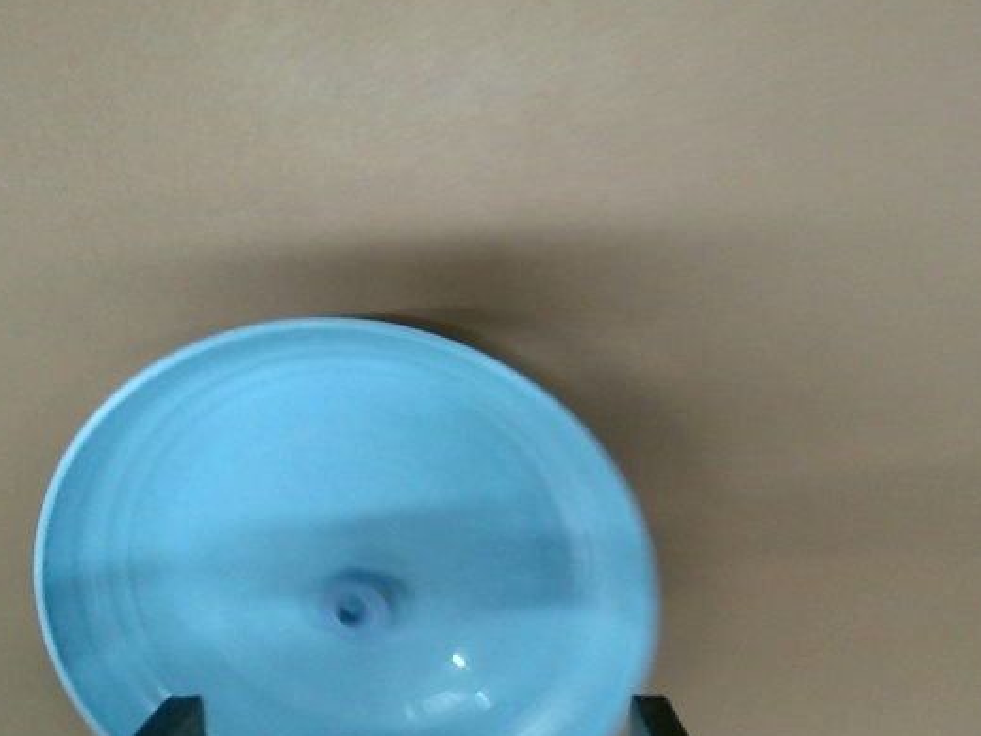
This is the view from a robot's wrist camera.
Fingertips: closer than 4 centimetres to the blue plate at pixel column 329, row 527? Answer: No.
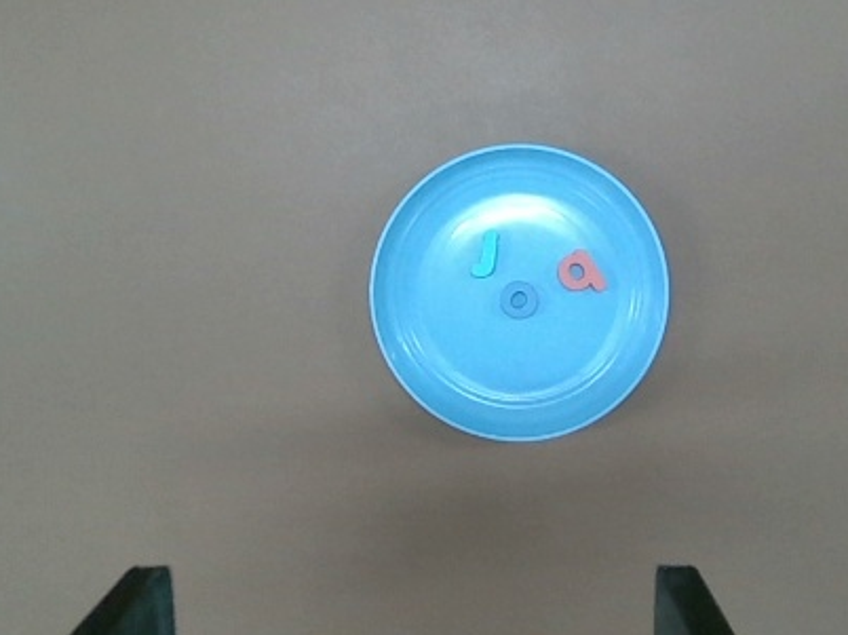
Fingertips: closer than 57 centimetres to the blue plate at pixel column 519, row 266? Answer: Yes.
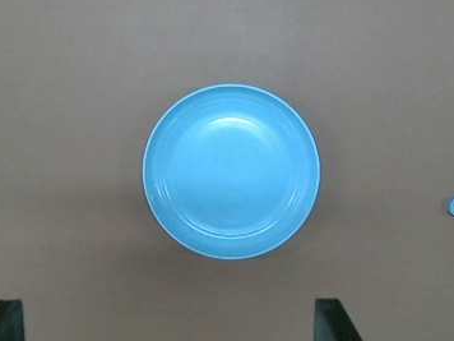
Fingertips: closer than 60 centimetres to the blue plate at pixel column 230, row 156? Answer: Yes.
